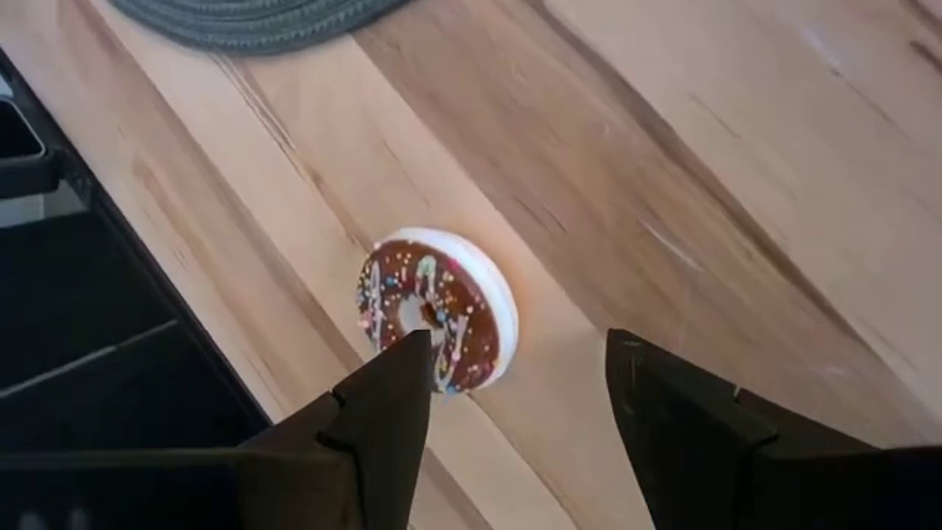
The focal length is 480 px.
Which way must you shift to be aligned with the cream donut at (x=433, y=287): left or right?
Left.

Compute the up-down displacement of the cream donut at (x=433, y=287) from the gripper's pointing axis in the end effector's frame. Give it in centimetres.
Up: 0.8 cm.

